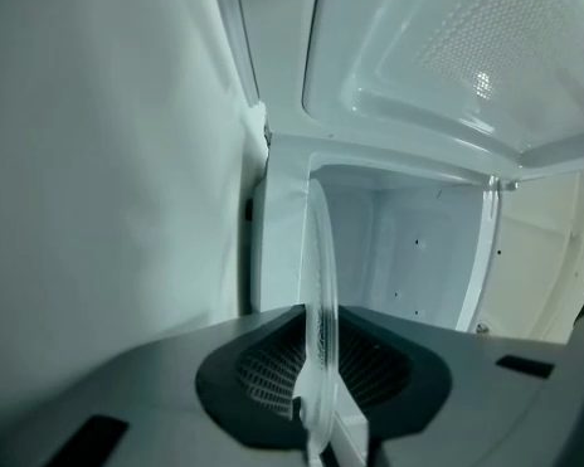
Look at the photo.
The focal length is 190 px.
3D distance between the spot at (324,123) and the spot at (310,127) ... 0.01 m
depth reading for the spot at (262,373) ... 0.07 m
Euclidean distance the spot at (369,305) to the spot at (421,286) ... 0.17 m
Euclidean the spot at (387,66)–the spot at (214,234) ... 0.11 m
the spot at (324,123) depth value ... 0.09 m
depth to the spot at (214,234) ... 0.10 m
